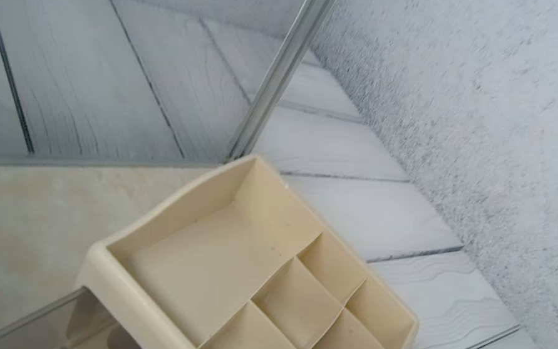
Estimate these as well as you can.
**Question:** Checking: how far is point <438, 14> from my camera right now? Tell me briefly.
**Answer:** The depth is 0.569 meters.

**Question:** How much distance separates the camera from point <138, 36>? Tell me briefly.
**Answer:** It's roughly 0.634 meters from the lens.

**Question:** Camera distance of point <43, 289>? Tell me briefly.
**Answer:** I'd estimate 0.514 meters.

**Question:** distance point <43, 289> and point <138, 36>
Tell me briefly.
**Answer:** Approximately 0.330 meters.

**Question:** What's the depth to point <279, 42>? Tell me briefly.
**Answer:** 0.748 meters.

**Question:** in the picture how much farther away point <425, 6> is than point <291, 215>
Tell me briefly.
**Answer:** Depth difference is 0.221 meters.

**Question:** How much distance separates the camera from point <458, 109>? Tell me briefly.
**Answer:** I'd say 0.559 meters.

